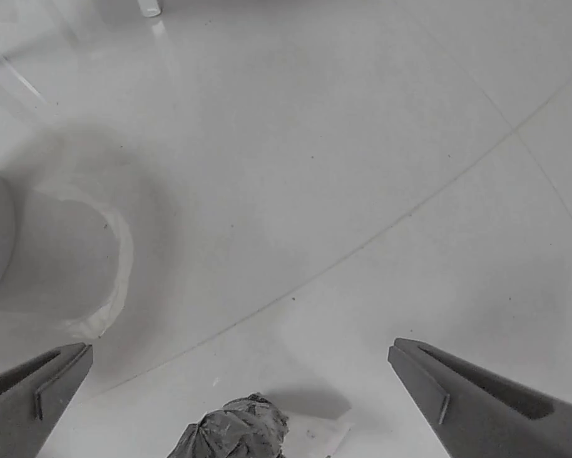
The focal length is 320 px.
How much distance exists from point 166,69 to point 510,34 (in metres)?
0.528

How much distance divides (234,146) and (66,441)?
0.368 metres

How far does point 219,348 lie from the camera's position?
0.981 feet

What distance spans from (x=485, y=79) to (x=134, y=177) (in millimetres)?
468

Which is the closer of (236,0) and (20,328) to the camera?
(20,328)

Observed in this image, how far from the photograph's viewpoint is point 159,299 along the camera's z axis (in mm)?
302

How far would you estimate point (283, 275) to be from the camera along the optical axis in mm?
317

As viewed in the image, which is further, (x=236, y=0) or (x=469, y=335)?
(x=236, y=0)

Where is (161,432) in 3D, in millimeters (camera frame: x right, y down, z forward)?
(-114, 202, 277)

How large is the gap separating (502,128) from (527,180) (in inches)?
2.87

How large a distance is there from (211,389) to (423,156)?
32.9 cm

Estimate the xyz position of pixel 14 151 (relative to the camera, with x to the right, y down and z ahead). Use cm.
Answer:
(-34.3, -9.1, 31.5)

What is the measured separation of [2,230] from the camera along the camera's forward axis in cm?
26.7

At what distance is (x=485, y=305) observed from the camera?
0.327m

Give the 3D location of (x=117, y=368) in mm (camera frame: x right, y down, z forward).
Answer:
(-162, 143, 285)

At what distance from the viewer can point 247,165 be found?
13.19 inches

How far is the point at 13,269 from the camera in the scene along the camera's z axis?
0.950 feet

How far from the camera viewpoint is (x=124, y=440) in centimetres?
27.1

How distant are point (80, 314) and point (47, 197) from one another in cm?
14.2

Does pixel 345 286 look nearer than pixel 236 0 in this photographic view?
Yes

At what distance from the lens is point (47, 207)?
30.8cm
